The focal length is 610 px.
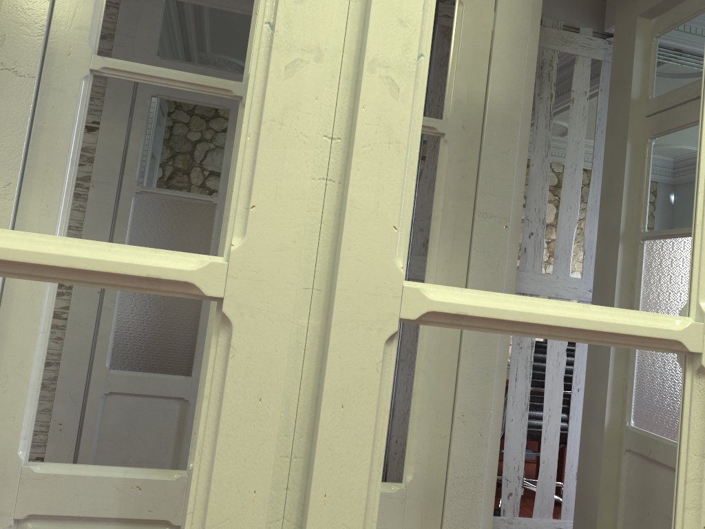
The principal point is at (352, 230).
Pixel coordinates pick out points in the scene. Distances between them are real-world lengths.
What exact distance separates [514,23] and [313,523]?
137 centimetres

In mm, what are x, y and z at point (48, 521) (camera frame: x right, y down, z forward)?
(-644, 615, 1291)

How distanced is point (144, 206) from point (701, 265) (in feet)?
8.33

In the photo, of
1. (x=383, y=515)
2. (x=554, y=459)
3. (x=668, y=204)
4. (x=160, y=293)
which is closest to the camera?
(x=160, y=293)

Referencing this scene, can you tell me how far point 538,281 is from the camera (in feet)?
10.5

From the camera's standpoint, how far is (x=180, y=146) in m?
2.87

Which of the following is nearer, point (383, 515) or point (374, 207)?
point (374, 207)

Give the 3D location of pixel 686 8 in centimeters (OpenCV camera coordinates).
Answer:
(151, -100, 275)

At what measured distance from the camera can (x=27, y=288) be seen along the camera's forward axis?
1298mm

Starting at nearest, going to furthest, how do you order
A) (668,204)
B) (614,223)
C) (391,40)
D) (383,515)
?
(391,40) < (383,515) < (668,204) < (614,223)

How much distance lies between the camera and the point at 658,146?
2.83 metres

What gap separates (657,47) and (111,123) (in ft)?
8.56

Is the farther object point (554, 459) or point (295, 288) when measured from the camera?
point (554, 459)

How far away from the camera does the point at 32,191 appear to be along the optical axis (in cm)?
131

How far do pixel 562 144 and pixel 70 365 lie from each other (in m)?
5.30

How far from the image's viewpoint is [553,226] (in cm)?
644

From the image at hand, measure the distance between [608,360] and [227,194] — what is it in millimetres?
2140

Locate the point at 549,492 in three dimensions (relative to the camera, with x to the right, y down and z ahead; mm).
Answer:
(1020, 1356, 3152)

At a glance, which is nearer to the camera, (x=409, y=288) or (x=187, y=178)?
(x=409, y=288)

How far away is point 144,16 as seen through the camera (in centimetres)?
287

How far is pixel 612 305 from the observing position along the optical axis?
2842 mm

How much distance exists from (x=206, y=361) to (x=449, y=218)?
2.20 ft

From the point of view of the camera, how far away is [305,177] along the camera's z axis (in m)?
0.57
